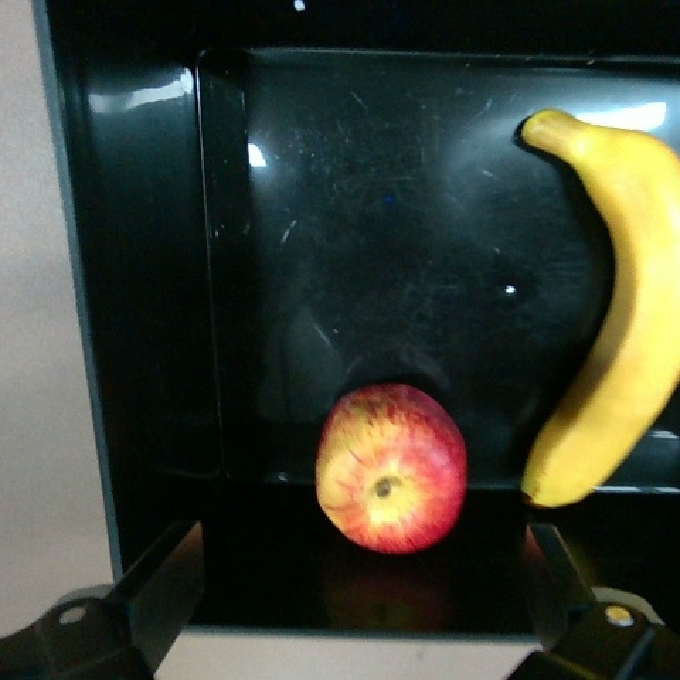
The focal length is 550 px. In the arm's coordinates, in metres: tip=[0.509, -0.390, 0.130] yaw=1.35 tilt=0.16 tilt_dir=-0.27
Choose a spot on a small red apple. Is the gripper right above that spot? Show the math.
Small red apple: at (391, 449)
Going straight down, the gripper lands at: (374, 454)
Error right in the picture ≈ 0.007 m
Error up in the picture ≈ 0.002 m
Picture right, in the arm's axes = (cos(yaw), sin(yaw)) = (cos(1.35), sin(1.35)) = (0.219, 0.976)
Picture up, in the arm's axes = (-sin(yaw), cos(yaw)) = (-0.976, 0.219)
Move = error right × picture right + error up × picture up = 0.007 × (0.219, 0.976) + 0.002 × (-0.976, 0.219) = (0.000, 0.007) m
New position = tip + move = (0.509, -0.390) + (0.000, 0.007) = (0.509, -0.383) m
Distance to move = √(0.000² + 0.007²) = 0.007 m
Lined up (within 0.02 m)? 0.007 < 0.02, so yes
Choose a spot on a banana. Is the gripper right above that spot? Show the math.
Banana: at (643, 190)
Going straight down, the gripper lands at: (374, 454)
Error right in the picture ≈ 0.113 m
Error up in the picture ≈ 0.105 m
Picture right, in the arm's axes = (cos(yaw), sin(yaw)) = (cos(1.35), sin(1.35)) = (0.219, 0.976)
Picture up, in the arm's axes = (-sin(yaw), cos(yaw)) = (-0.976, 0.219)
Move = error right × picture right + error up × picture up = 0.113 × (0.219, 0.976) + 0.105 × (-0.976, 0.219) = (-0.078, 0.133) m
New position = tip + move = (0.509, -0.390) + (-0.078, 0.133) = (0.431, -0.257) m
Distance to move = √((-0.078)² + 0.133²) = 0.154 m
Lined up (within 0.02 m)? 0.154 ≥ 0.02, so no
